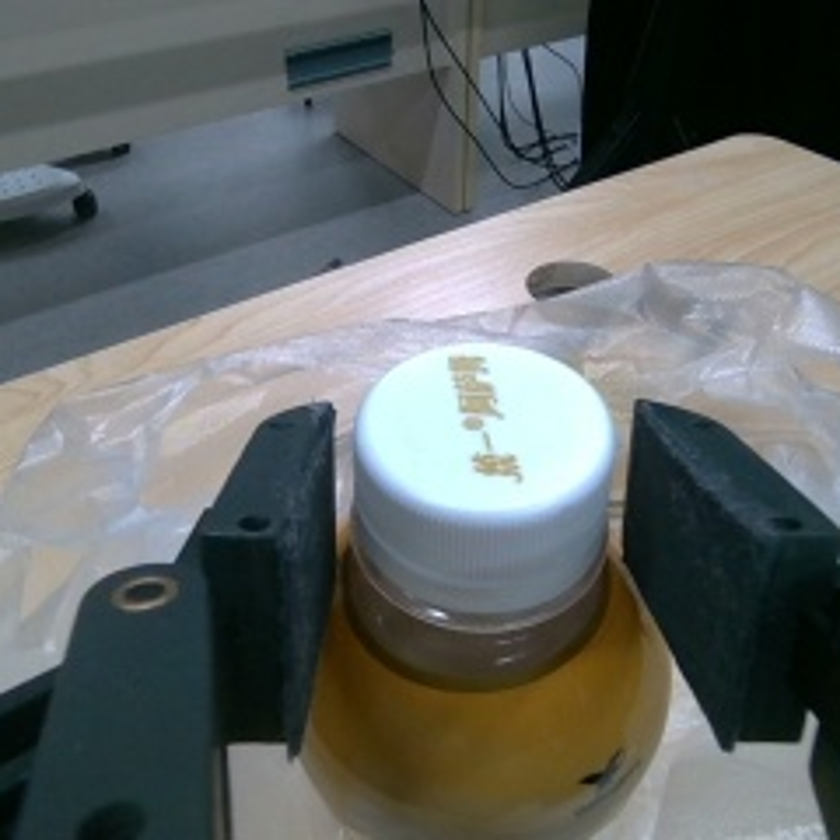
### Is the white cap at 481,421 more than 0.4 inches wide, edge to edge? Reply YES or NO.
YES.

